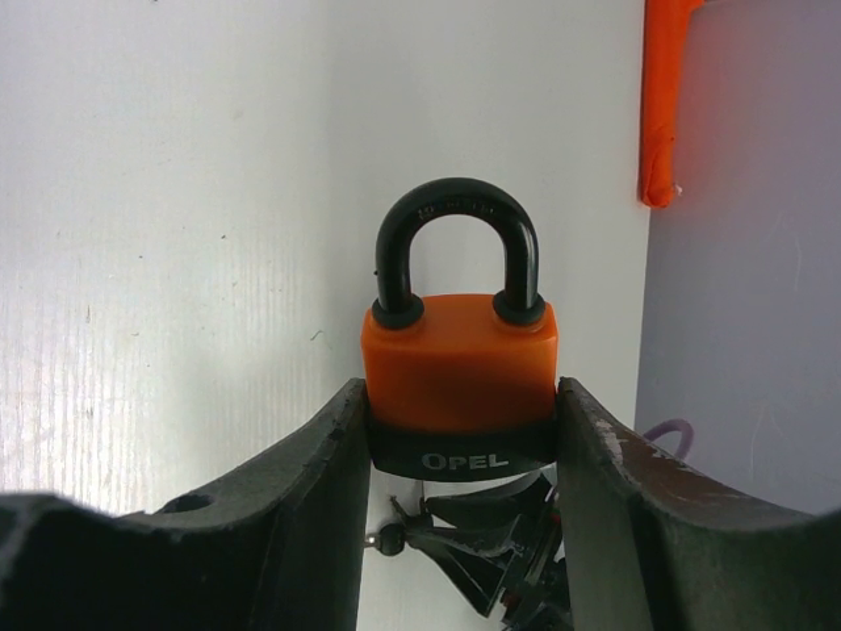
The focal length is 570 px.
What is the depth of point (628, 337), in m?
0.71
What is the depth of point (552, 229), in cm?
54.5
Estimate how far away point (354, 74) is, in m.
0.35
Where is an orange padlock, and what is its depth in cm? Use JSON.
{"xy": [459, 351], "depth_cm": 11.7}
